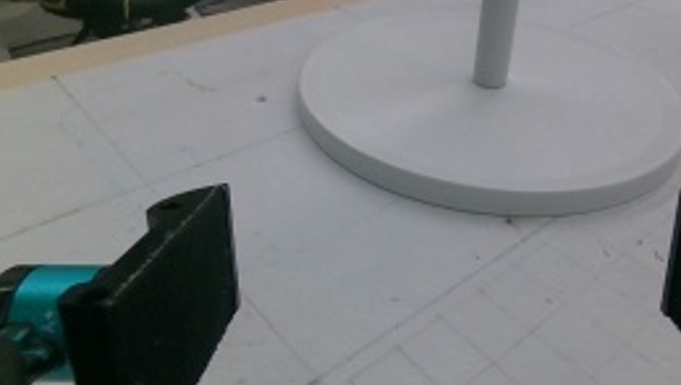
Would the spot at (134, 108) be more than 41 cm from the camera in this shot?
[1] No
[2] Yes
1
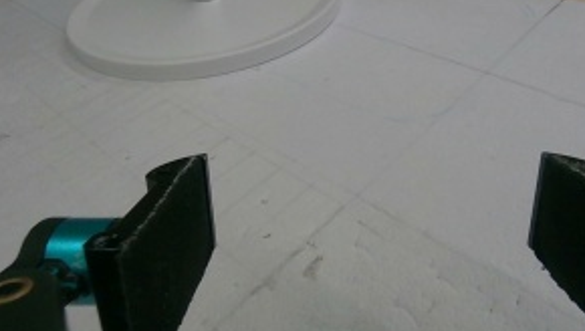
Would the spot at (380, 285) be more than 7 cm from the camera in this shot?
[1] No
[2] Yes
2
